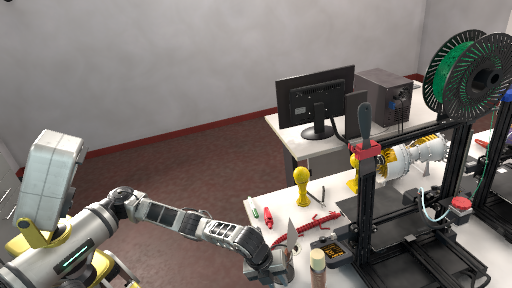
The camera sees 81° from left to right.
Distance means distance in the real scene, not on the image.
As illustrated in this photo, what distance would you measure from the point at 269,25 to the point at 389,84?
212.6 cm

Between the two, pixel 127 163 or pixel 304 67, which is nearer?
pixel 127 163

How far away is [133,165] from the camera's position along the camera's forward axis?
324.5cm

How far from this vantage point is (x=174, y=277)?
6.318 ft

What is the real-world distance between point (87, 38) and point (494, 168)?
11.081ft

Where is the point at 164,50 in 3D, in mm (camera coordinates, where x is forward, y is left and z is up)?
(3219, 989, 1011)

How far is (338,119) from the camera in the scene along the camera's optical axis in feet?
6.20

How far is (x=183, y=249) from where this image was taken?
2.12 meters

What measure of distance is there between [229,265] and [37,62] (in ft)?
9.04

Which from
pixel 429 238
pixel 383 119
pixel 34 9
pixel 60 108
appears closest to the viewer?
pixel 429 238

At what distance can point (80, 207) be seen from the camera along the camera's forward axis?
271.8 centimetres

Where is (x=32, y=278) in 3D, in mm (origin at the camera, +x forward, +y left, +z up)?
(783, 588, -354)

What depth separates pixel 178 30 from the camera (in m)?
3.17

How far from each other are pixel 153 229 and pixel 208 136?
149.3 cm

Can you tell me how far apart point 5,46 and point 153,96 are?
139.4cm

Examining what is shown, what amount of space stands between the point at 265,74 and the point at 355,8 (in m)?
1.33

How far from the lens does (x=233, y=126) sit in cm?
374.6

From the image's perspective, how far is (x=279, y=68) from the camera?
11.991 feet

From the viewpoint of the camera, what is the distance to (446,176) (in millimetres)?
875

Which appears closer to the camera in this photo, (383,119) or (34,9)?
(383,119)

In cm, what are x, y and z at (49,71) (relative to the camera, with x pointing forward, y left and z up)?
(302.3, 209.7, 73.6)

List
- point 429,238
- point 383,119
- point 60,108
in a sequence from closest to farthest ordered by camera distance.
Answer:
point 429,238 → point 383,119 → point 60,108

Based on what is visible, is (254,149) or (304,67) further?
(304,67)
